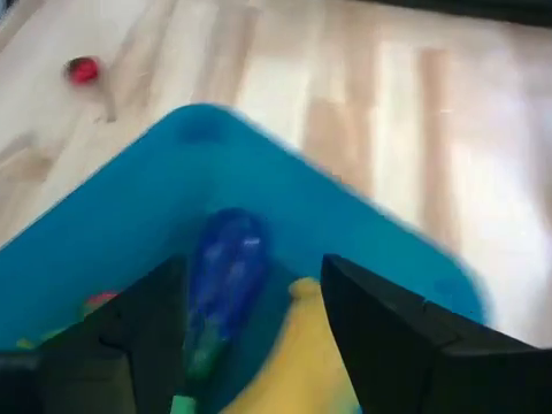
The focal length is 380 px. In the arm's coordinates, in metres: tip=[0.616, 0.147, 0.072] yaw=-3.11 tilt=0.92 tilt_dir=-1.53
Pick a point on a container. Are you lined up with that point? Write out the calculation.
Container: pixel (324, 219)
Where the gripper would land, going straight down: (254, 324)
Error right in the picture ~ 0.025 m
Error up in the picture ~ 0.027 m
Picture right, in the arm's axes = (cos(yaw), sin(yaw)) = (cos(-3.11), sin(-3.11)) = (-1.000, -0.032)
Picture up, in the arm's axes = (-sin(yaw), cos(yaw)) = (0.032, -1.000)
Move = error right * picture right + error up * picture up = 0.025 * (-1.000, -0.032) + 0.027 * (0.032, -1.000) = (-0.024, -0.028) m
New position = tip + move = (0.616, 0.147) + (-0.024, -0.028) = (0.592, 0.119) m
Distance to move = sqrt((-0.024)**2 + (-0.028)**2) = 0.037 m
Lined up (within 0.02 m)? 0.037 >= 0.02, so no
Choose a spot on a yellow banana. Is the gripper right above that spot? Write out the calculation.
Yellow banana: pixel (306, 344)
Where the gripper would land, going straight down: (254, 324)
Error right in the picture ~ 0.018 m
Error up in the picture ~ -0.013 m
Picture right, in the arm's axes = (cos(yaw), sin(yaw)) = (cos(-3.11), sin(-3.11)) = (-1.000, -0.032)
Picture up, in the arm's axes = (-sin(yaw), cos(yaw)) = (0.032, -1.000)
Move = error right * picture right + error up * picture up = 0.018 * (-1.000, -0.032) + (-0.013) * (0.032, -1.000) = (-0.018, 0.012) m
New position = tip + move = (0.616, 0.147) + (-0.018, 0.012) = (0.598, 0.159) m
Distance to move = sqrt((-0.018)**2 + 0.012**2) = 0.022 m
Lined up (within 0.02 m)? 0.022 >= 0.02, so no
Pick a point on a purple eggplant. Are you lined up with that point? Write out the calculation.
Purple eggplant: pixel (225, 270)
Where the gripper would land, going straight down: (254, 324)
Error right in the picture ~ -0.012 m
Error up in the picture ~ 0.013 m
Picture right, in the arm's axes = (cos(yaw), sin(yaw)) = (cos(-3.11), sin(-3.11)) = (-1.000, -0.032)
Picture up, in the arm's axes = (-sin(yaw), cos(yaw)) = (0.032, -1.000)
Move = error right * picture right + error up * picture up = -0.012 * (-1.000, -0.032) + 0.013 * (0.032, -1.000) = (0.012, -0.013) m
New position = tip + move = (0.616, 0.147) + (0.012, -0.013) = (0.628, 0.134) m
Distance to move = sqrt(0.012**2 + (-0.013)**2) = 0.018 m
Lined up (within 0.02 m)? 0.018 < 0.02, so yes
